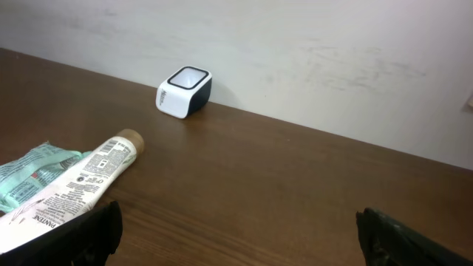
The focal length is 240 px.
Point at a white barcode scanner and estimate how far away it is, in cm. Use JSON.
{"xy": [185, 93], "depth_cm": 52.8}
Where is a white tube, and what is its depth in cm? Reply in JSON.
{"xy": [74, 188], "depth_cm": 27.8}
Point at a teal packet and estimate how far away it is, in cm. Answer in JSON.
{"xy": [33, 174], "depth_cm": 27.3}
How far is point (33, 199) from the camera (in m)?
0.255
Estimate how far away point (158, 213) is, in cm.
30.8
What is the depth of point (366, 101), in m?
0.561
